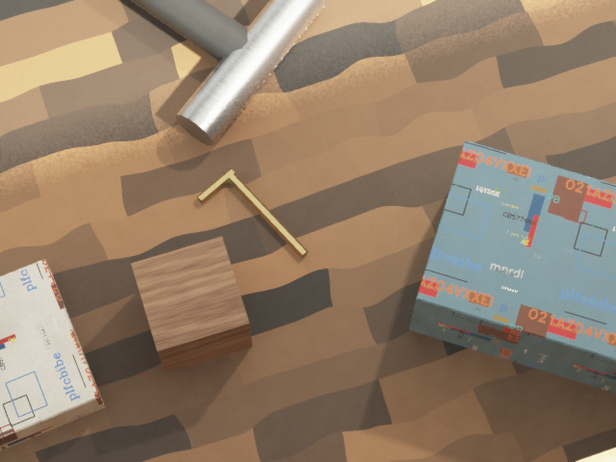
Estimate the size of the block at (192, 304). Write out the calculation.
Physical size ≈ 5.0 cm
Opposite edges: (147, 318), (239, 290)
Apparent size = √((239 - 147)² + (318 - 290)²) = 96 px
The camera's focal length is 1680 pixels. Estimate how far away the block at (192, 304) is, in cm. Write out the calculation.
Depth = focal length · physical size / apparent size = 1680 · 5.0 / 96 = 87.5 cm
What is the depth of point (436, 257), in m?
0.872
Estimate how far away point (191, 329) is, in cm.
87.3
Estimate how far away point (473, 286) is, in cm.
86.7
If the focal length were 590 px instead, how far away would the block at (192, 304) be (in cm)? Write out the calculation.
Depth = focal length · physical size / apparent size = 590 · 5.0 / 96 = 30.7 cm
